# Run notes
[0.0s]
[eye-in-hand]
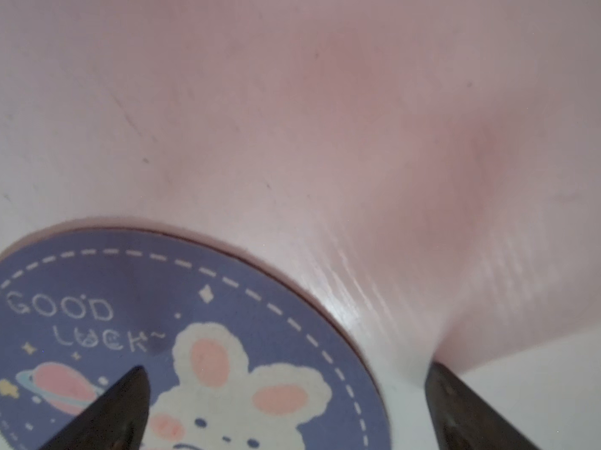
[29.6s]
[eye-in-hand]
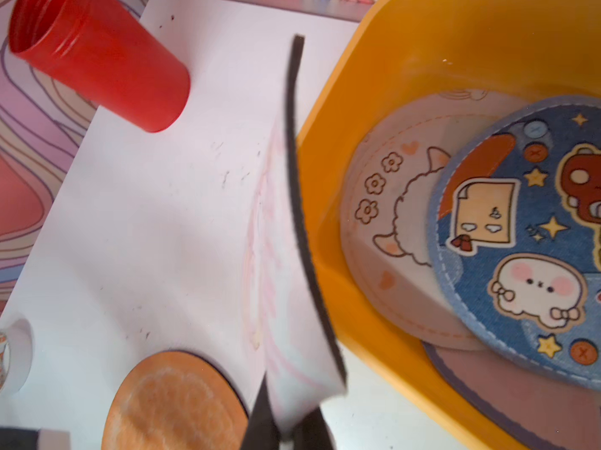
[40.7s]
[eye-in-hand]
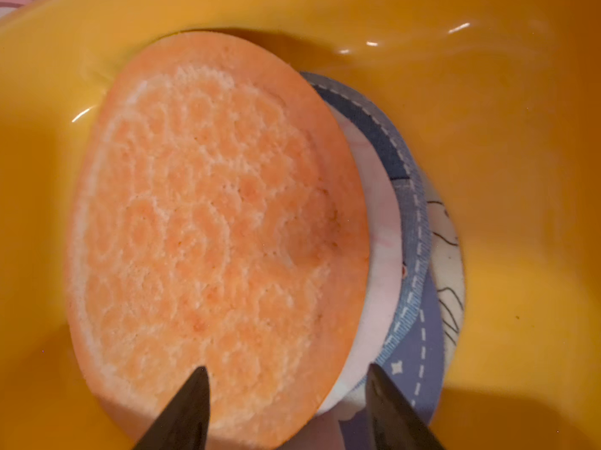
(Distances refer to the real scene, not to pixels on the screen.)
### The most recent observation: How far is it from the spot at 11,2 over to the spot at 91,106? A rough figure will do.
About 8 cm, straight-line.

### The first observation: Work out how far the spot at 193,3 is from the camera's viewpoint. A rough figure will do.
Roughly 7 cm from the viewpoint.

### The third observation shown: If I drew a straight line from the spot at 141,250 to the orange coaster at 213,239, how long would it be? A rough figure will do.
About 5 cm, straight-line.

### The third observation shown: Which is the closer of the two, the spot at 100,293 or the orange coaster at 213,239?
Looks like the orange coaster at 213,239.

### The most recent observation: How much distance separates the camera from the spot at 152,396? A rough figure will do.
Around 16 cm.

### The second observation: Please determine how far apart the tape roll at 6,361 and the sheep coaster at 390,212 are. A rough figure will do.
About 55 cm.

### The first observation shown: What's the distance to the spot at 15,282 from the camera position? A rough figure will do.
Looks like 10 cm.

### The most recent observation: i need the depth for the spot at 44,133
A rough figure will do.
Roughly 21 cm from the viewpoint.

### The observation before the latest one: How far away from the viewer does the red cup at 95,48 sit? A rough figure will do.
28 cm or so.

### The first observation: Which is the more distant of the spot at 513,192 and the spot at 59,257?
The spot at 59,257 is the farther one.

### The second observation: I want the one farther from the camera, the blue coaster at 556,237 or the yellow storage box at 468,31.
I think the yellow storage box.

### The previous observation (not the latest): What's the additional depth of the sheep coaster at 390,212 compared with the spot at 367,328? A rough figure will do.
Estimated 4 cm.

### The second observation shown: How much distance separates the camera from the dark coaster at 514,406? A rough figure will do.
Maybe 19 cm.

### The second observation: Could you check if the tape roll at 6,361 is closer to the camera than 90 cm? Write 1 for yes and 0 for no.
1

